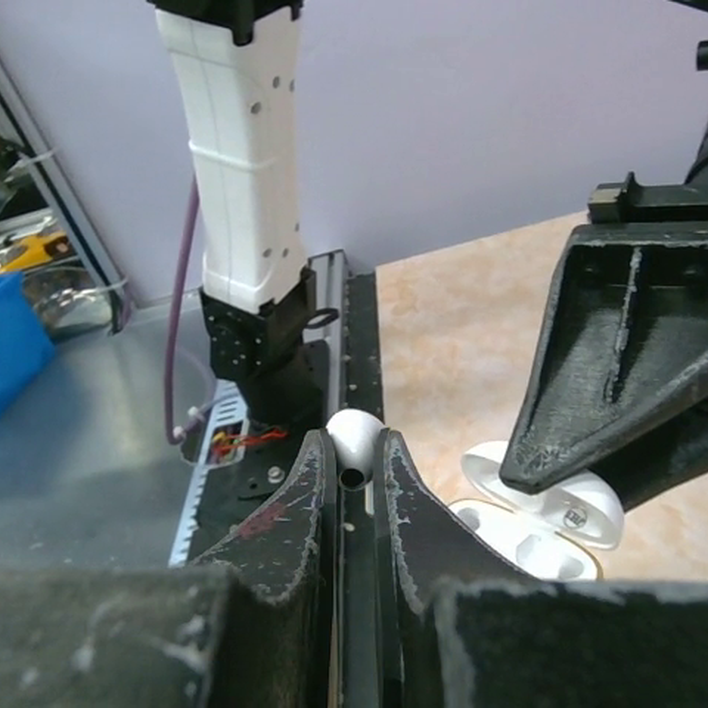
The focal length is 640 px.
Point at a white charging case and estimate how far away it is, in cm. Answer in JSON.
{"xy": [542, 527], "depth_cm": 18.4}
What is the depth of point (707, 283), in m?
0.187
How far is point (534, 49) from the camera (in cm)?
69.3
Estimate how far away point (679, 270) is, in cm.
18.7
